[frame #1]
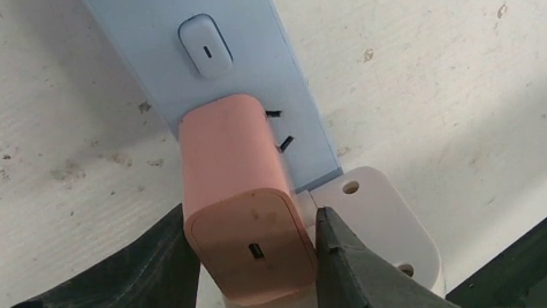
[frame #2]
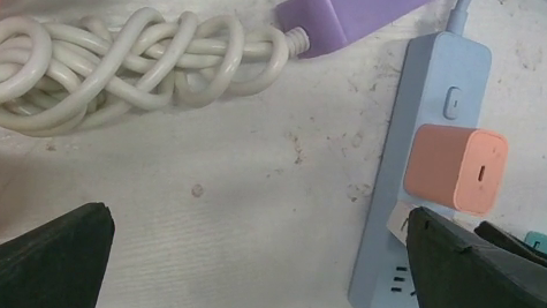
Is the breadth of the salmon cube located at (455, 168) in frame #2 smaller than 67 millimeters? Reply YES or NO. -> YES.
